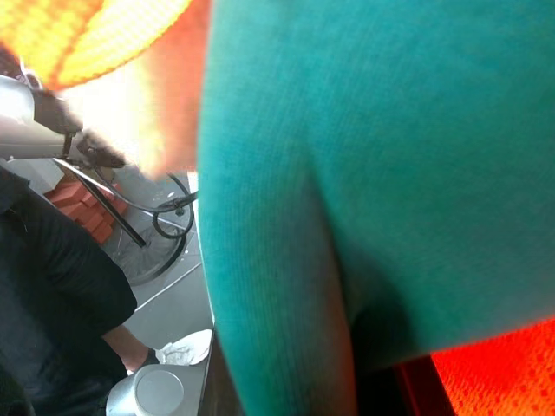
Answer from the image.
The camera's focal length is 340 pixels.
- From the camera, how far is pixel (467, 339)?
- 6.2 cm
- Give me the depth of pixel (420, 363).
- 6.2 cm
- Need the closer of pixel (289, 57) and pixel (75, 281) to the camera.
- pixel (289, 57)
- camera to pixel (109, 269) longer than camera to pixel (439, 78)? (yes/no)
- yes
- Along the viewing direction, how far away is pixel (534, 99)?
- 5.1 cm
